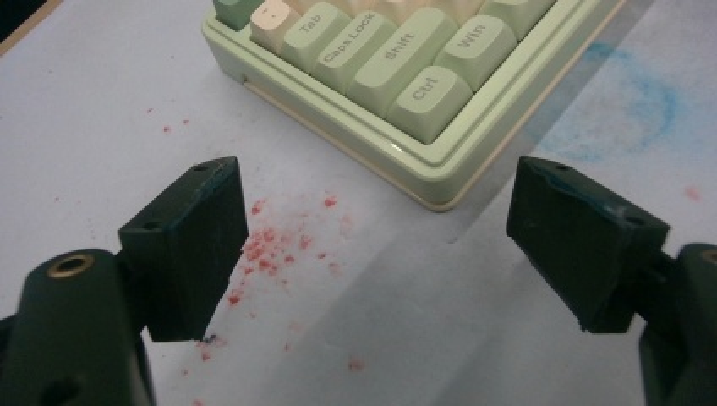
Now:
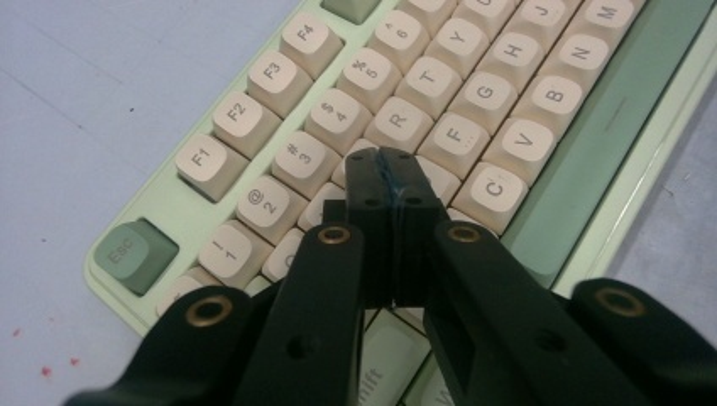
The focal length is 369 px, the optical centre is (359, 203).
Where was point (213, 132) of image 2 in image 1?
out of view
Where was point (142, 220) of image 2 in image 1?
out of view
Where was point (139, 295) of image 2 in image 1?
[237, 30]
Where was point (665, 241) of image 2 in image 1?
out of view
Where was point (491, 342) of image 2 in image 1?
on the gripper
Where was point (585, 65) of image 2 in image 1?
out of view
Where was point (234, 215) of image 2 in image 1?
out of view
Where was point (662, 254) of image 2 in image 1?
out of view
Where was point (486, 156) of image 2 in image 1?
out of view
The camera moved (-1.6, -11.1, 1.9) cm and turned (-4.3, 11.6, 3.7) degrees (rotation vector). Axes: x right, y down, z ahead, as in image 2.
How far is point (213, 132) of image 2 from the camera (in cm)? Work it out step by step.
In image 1: out of view, so can't triangulate
Depth by eye ~ 13.1 cm
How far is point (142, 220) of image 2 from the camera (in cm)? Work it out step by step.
In image 1: out of view, so can't triangulate
Depth by eye ~ 12.6 cm
